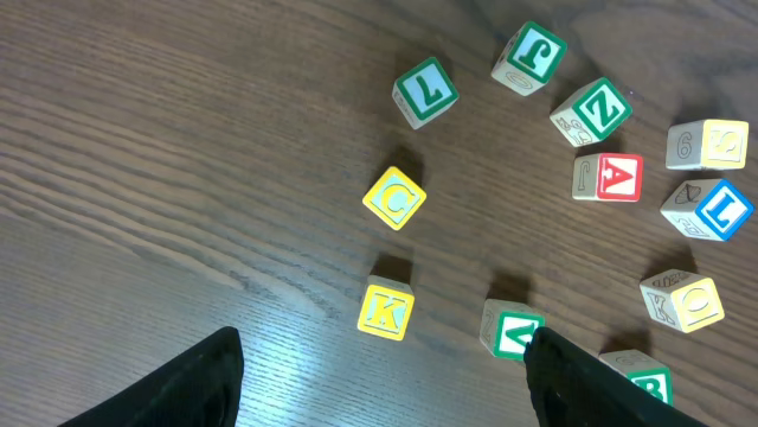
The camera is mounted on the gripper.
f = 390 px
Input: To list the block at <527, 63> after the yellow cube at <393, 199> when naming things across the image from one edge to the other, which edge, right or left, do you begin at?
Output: Left.
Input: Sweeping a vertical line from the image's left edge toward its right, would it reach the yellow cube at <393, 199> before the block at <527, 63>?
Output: Yes.
